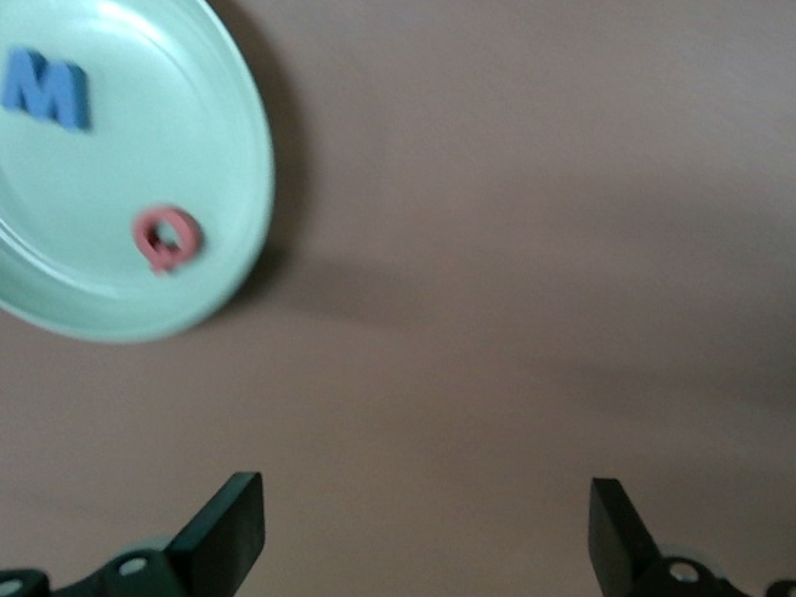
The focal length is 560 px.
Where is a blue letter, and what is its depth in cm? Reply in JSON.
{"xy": [46, 89], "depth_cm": 26.6}
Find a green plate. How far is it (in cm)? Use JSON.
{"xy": [176, 135], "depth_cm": 27.6}
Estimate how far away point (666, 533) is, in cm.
35.7
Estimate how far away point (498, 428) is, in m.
0.334
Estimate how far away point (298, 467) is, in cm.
35.0
